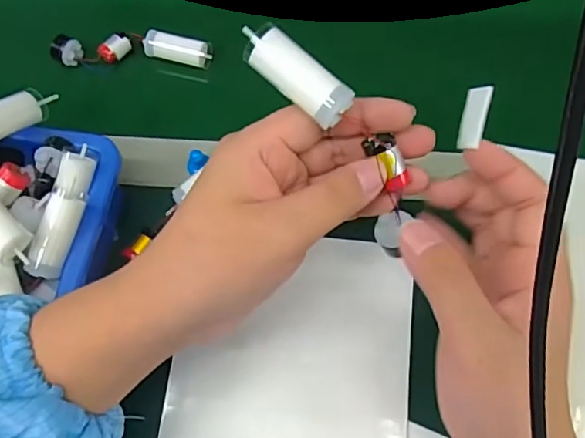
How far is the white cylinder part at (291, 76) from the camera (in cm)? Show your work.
Endpoints: (242, 27), (343, 113)
Physical span ≈ 5.9 cm
Apparent span = √((343 - 242)² + (113 - 27)²) = 133 px
Focal length ≈ 540 px
Distance from the camera = focal length · physical span / apparent span = 540 · 5.9 / 133 = 24.0 cm
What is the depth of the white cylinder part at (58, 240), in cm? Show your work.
Endpoints: (68, 197), (37, 277)
Physical span ≈ 5.0 cm
Apparent span = √((68 - 37)² + (277 - 197)²) = 86 px
Distance from the camera = focal length · physical span / apparent span = 540 · 5.0 / 86 = 31.4 cm
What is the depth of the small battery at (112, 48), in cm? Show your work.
Endpoints: (100, 59), (128, 36)
Physical span ≈ 3.0 cm
Apparent span = √((128 - 100)² + (59 - 36)²) = 36 px
Distance from the camera = focal length · physical span / apparent span = 540 · 3.0 / 36 = 45.0 cm
